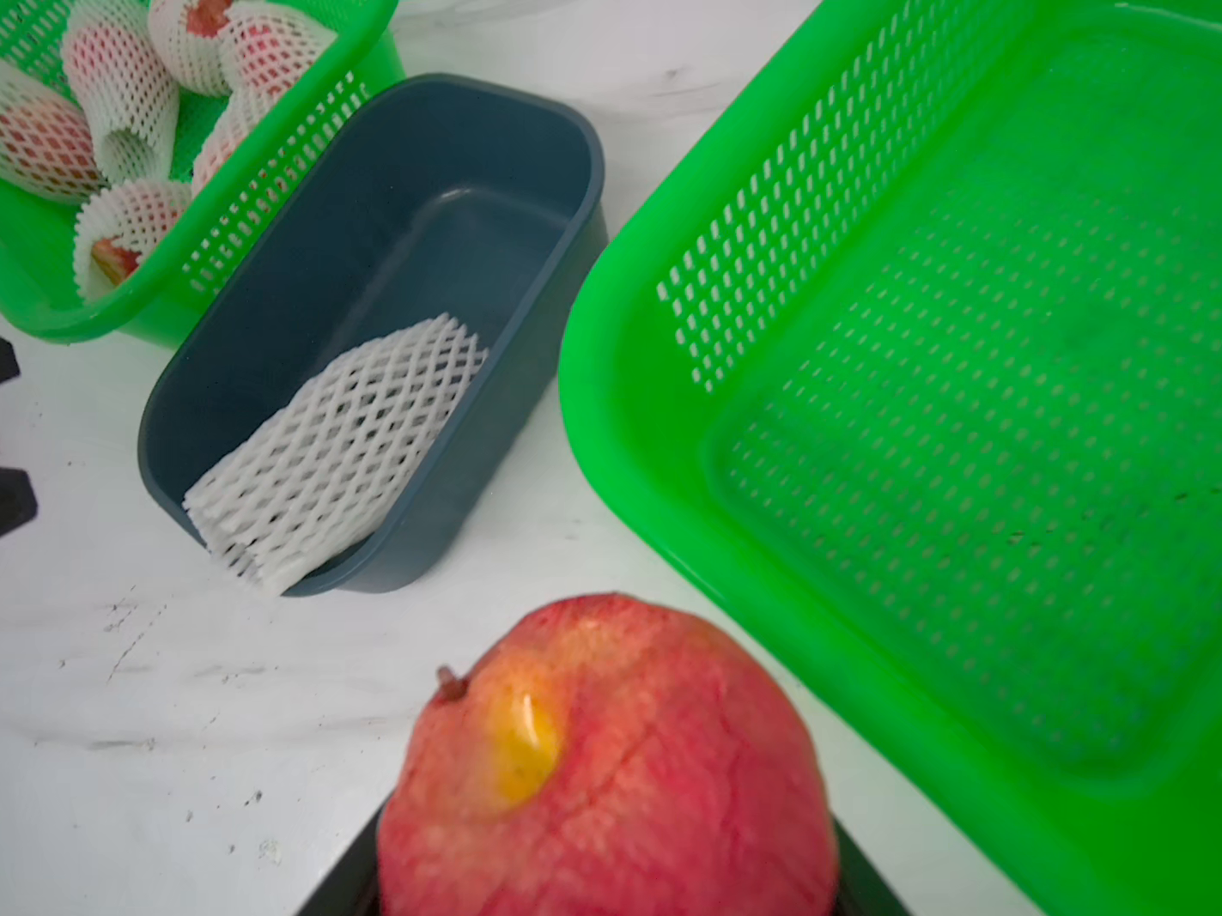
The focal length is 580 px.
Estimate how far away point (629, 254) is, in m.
0.197
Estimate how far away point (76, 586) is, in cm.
34.6
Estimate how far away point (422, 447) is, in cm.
25.3
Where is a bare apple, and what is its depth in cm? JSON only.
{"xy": [602, 802], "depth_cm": 6.0}
